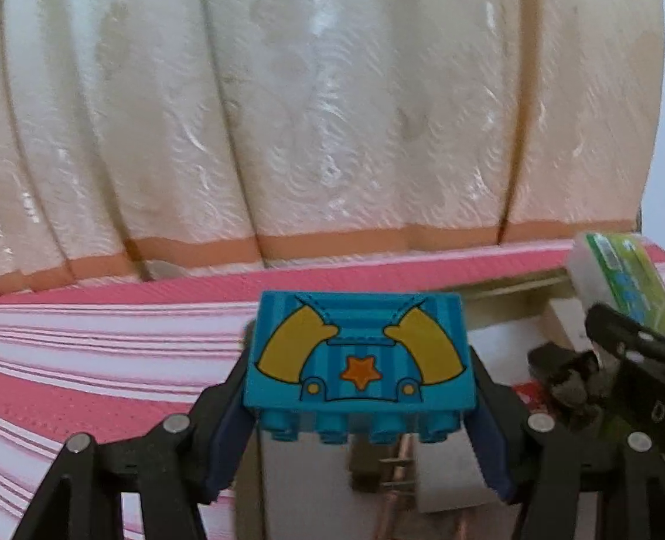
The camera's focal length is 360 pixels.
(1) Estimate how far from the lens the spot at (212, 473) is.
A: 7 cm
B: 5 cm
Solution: A
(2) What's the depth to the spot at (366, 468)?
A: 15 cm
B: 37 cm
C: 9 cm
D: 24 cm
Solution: A
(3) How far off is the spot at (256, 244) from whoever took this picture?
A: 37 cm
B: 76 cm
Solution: A
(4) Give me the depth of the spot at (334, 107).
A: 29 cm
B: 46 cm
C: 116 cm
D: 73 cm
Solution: A
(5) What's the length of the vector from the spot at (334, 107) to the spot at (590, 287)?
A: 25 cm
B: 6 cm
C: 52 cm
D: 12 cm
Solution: A
